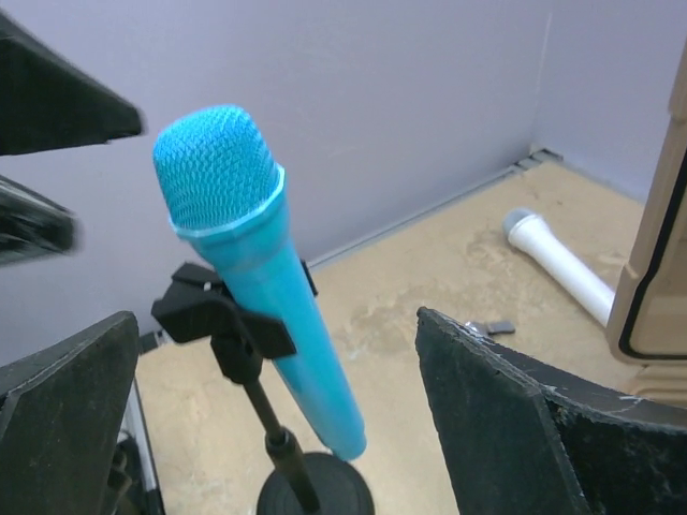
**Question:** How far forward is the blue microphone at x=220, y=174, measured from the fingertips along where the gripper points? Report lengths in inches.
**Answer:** 2.0 inches

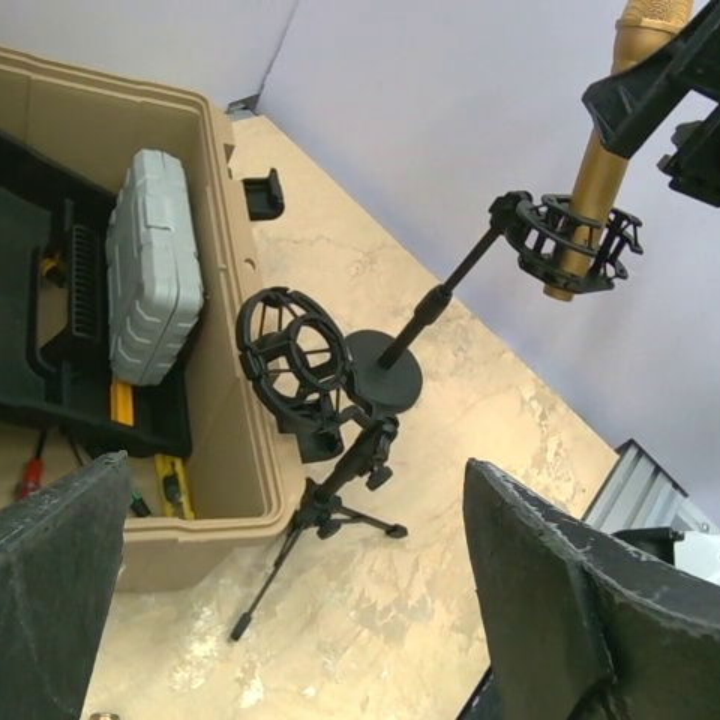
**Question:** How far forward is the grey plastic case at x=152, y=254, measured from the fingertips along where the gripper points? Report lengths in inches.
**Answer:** 12.6 inches

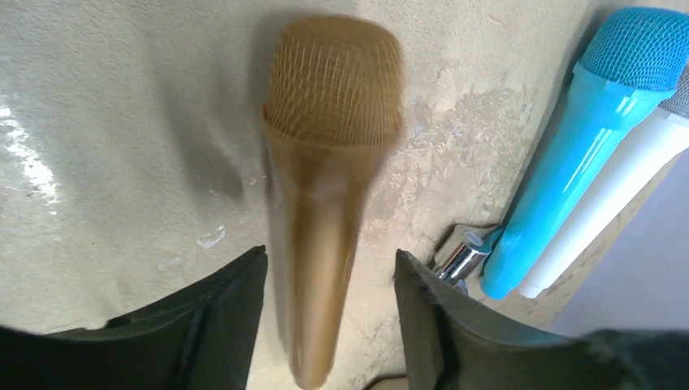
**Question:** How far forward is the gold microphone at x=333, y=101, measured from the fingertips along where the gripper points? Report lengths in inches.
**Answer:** 1.0 inches

